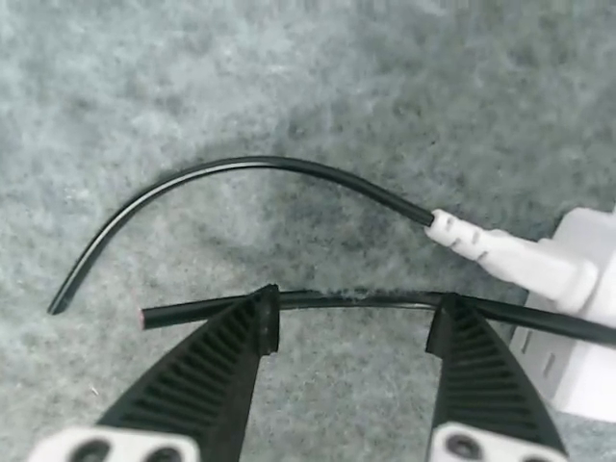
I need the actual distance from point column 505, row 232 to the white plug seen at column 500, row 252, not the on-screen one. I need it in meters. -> Straight line: 0.017 meters.
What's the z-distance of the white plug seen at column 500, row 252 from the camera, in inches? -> 4.3 inches or so.
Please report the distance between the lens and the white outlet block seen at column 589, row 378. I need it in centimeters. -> Roughly 11.0 centimeters from the viewpoint.
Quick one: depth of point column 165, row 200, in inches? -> The camera is 4.8 inches from point column 165, row 200.
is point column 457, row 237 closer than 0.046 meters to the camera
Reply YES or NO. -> NO.
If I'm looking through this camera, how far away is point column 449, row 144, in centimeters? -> That's 11.6 centimeters.
